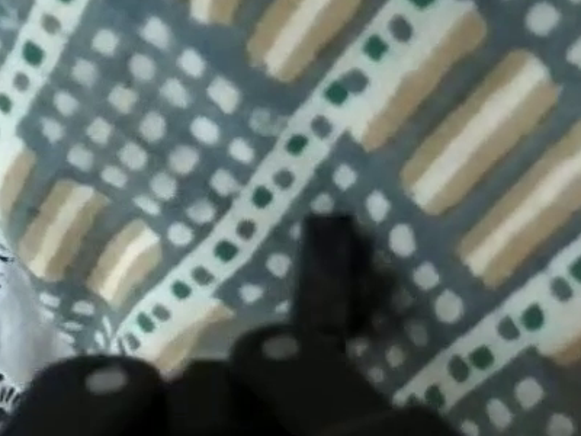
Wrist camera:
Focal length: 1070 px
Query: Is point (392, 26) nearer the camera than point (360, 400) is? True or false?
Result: false
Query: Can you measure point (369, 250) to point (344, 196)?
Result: 1 cm
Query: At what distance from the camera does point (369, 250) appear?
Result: 16 cm
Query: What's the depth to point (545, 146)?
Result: 14 cm
